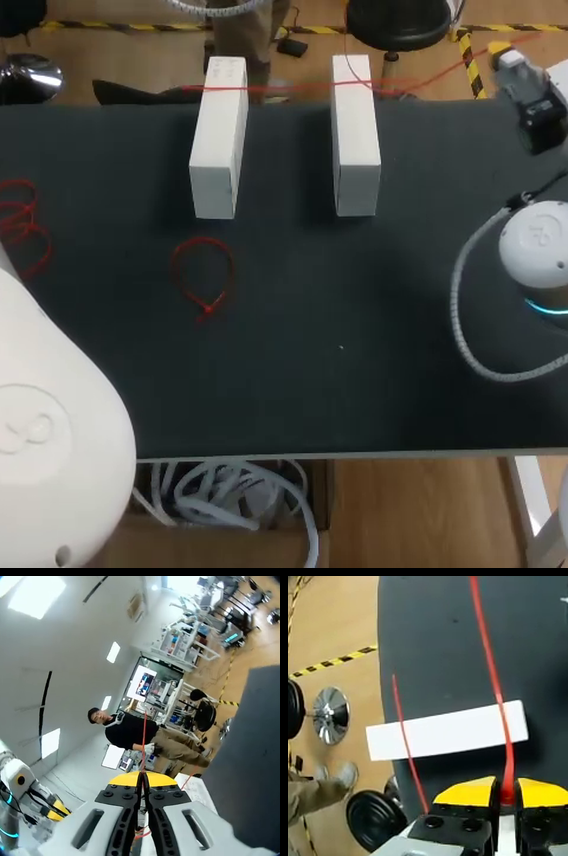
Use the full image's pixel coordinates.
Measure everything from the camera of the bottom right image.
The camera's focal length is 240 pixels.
Of pixel (421, 748) and pixel (339, 773), the one sitting further away is pixel (339, 773).
The z-distance from the camera to the white block at (447, 733) is 15in.
The range from the camera to pixel (523, 637) is 18in.
